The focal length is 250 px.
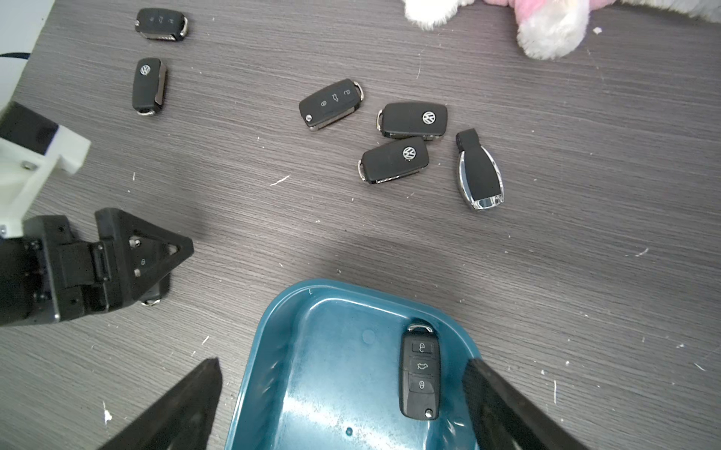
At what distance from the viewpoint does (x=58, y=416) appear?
277mm

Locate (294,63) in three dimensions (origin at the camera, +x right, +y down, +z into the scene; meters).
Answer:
(-0.066, -0.182, 0.302)

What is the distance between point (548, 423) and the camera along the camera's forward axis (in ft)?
0.205

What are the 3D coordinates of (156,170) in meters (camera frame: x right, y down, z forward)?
(-0.235, -0.064, 0.307)

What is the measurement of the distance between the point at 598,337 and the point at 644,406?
5.4 cm

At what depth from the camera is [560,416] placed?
20.8cm

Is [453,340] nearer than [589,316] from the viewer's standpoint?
Yes

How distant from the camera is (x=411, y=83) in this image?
0.903 feet

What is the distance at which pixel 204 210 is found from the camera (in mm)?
288

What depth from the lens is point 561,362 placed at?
214mm

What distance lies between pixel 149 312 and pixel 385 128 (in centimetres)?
31.6

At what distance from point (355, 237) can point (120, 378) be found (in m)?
0.292

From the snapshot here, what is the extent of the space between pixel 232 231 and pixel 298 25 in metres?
0.248

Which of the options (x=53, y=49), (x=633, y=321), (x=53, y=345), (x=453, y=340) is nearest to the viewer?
(x=453, y=340)

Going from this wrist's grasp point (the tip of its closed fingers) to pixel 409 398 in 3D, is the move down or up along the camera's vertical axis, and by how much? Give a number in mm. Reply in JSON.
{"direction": "down", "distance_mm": 79}

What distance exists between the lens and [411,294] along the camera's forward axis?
0.240 metres

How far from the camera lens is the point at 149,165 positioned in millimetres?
310

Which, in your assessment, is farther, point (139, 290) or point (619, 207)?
point (619, 207)

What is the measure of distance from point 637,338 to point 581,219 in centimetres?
9.9

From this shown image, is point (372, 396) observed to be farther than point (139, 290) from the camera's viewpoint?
Yes

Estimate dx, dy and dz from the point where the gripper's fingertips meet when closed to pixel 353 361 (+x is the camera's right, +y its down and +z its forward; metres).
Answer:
(0.003, 0.065, 0.135)

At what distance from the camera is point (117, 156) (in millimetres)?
320

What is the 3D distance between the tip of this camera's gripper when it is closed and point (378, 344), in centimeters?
14.6

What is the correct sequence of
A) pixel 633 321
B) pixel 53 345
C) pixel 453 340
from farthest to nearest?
pixel 53 345 → pixel 633 321 → pixel 453 340

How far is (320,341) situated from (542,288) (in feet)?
0.676

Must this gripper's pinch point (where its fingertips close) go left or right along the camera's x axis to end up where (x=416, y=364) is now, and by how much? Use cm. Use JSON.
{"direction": "right", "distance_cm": 5.4}

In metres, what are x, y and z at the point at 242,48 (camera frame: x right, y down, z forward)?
(-0.135, -0.208, 0.317)
